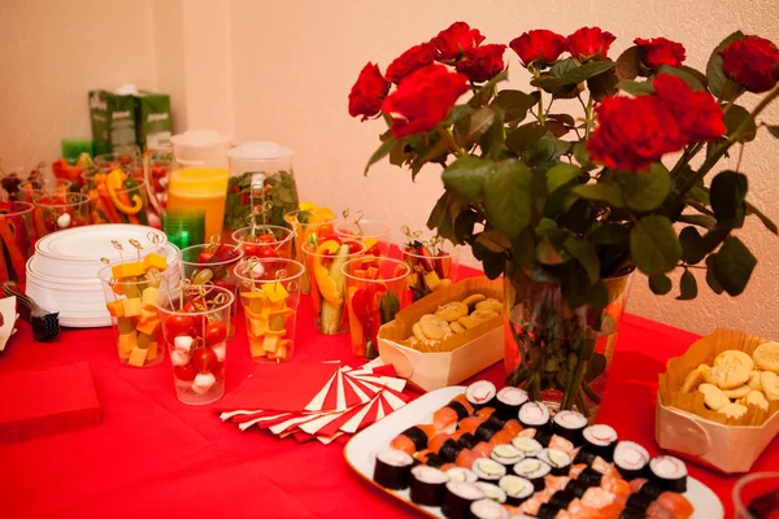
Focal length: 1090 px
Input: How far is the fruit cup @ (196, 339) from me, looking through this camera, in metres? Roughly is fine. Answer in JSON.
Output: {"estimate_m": 1.17}
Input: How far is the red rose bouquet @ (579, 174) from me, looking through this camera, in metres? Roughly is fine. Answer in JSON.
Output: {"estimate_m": 1.00}
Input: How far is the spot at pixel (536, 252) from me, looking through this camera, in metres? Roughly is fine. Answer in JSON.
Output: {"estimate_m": 1.01}
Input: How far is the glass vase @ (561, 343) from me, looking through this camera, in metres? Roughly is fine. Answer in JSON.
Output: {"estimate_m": 1.11}
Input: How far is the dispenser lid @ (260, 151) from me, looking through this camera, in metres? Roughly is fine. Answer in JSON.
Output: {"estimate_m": 1.53}
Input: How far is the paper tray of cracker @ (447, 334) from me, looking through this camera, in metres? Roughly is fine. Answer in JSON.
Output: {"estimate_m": 1.23}
